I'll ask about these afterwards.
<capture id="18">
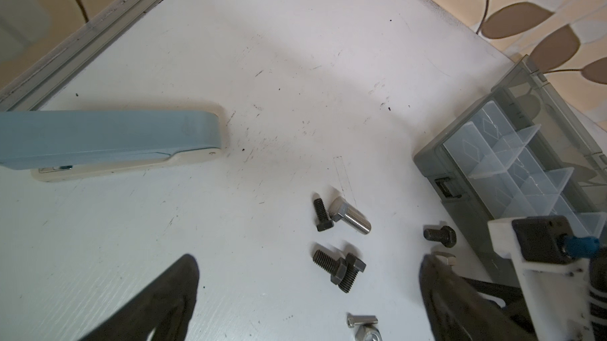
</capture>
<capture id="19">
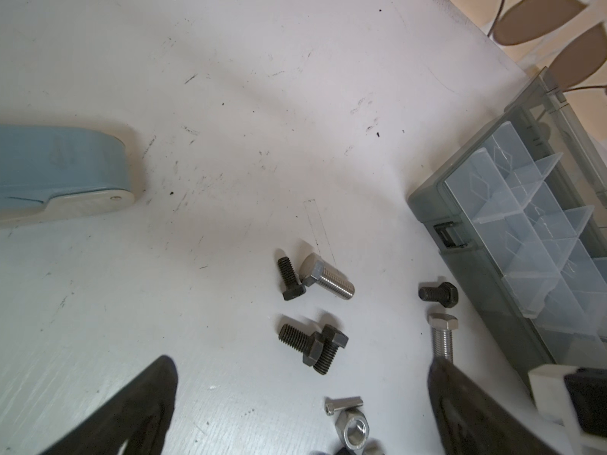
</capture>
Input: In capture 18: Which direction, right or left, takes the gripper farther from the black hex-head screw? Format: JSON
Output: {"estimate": "left"}
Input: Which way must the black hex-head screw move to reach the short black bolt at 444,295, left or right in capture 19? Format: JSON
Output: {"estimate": "right"}
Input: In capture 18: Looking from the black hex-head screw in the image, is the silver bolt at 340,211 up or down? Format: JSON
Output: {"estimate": "up"}
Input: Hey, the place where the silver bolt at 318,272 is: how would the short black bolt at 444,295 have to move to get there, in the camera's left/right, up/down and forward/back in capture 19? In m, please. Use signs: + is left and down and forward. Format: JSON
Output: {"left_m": 0.131, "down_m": -0.029, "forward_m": -0.050}
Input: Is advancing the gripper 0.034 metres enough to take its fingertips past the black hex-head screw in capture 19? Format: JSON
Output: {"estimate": false}
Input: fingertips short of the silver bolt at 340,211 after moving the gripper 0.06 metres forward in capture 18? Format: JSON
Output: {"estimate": true}
